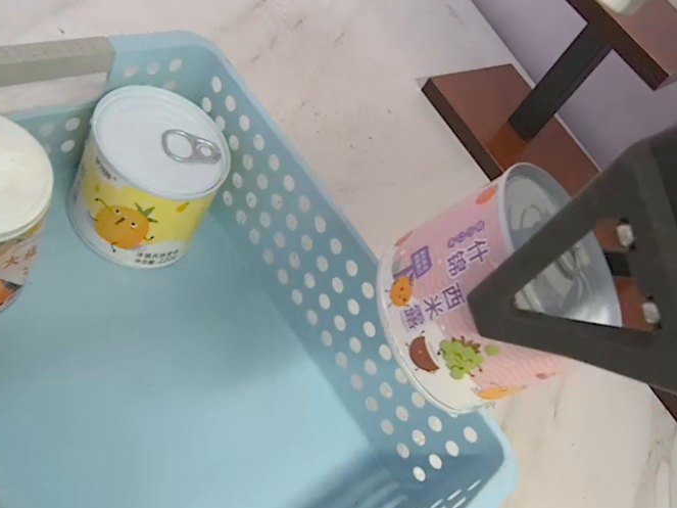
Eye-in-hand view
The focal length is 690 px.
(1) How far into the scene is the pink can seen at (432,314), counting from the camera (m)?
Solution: It's roughly 0.248 m from the lens.
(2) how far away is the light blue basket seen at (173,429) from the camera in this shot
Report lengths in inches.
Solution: I'd say 13.9 in.
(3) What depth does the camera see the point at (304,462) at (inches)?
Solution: Around 15.0 in.
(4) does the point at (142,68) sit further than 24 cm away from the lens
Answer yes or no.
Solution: yes
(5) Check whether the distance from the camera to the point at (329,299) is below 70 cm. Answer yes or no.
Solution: yes
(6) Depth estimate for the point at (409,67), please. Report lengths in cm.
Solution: It's 67.4 cm away.
